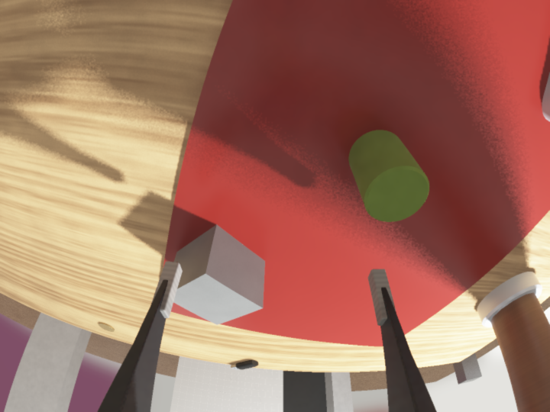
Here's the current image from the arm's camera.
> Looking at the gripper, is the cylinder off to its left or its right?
I'd say right.
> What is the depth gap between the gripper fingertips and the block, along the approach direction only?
Close to 0.5cm.
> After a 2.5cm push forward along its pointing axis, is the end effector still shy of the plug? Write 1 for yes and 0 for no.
1
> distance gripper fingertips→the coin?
30.5cm in a straight line.
